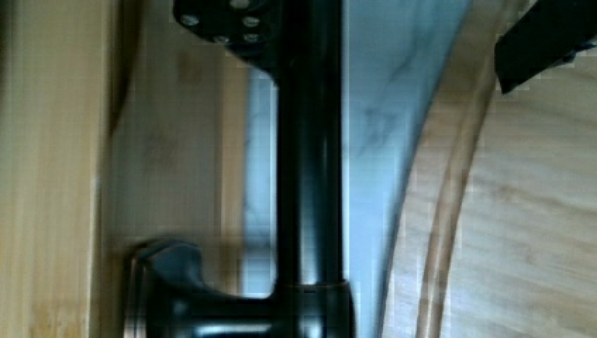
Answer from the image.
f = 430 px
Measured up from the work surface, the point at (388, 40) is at 0.0 inches.
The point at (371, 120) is 0.0 inches above the work surface.
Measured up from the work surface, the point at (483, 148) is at 0.7 inches.
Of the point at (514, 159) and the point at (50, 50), the point at (50, 50) is higher.
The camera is 8.6 inches above the work surface.
